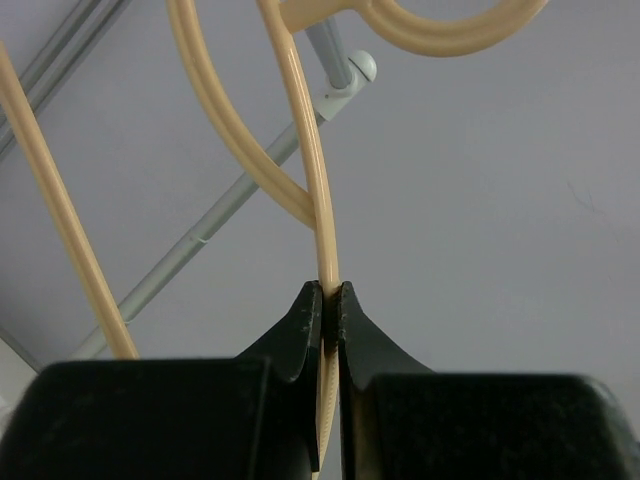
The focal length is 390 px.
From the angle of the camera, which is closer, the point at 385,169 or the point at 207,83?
the point at 207,83

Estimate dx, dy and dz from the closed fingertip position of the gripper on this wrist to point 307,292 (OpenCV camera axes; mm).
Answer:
(-7, -2, -21)

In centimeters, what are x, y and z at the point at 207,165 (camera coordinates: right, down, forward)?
(-16.3, -10.4, 54.1)

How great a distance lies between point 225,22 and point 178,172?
0.21m

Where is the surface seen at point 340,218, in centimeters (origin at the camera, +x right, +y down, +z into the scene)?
(2.1, -3.1, 54.1)

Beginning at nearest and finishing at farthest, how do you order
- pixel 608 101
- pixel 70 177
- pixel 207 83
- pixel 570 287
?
1. pixel 207 83
2. pixel 608 101
3. pixel 570 287
4. pixel 70 177

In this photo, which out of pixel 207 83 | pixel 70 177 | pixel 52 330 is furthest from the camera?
pixel 52 330

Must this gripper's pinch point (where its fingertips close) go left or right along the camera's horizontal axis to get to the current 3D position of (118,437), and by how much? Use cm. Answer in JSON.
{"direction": "left", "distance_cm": 1.7}

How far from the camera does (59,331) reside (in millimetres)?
608

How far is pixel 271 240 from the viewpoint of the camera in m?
0.56

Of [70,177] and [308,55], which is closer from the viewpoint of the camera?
[308,55]

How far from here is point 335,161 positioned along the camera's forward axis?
0.53 metres

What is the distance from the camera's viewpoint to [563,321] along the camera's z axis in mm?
526

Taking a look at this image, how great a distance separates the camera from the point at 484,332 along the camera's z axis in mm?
542

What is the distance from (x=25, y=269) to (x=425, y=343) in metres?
0.61

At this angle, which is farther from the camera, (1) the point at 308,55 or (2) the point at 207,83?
(1) the point at 308,55

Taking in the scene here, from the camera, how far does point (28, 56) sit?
1.653ft

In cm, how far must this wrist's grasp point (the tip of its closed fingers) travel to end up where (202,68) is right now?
8.6

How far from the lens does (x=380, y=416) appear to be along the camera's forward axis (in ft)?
0.10

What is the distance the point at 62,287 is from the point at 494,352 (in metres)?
0.65

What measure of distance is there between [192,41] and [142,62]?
50.6 centimetres

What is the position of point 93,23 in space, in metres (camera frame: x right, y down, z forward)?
(-0.301, -0.282, 0.501)

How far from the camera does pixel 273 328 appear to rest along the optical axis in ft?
0.32

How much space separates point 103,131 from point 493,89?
0.53 m

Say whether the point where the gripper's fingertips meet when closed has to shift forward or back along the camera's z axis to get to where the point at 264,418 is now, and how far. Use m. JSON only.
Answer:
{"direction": "back", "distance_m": 0.110}

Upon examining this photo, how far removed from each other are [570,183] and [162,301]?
0.59 m

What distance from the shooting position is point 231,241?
1.836 ft
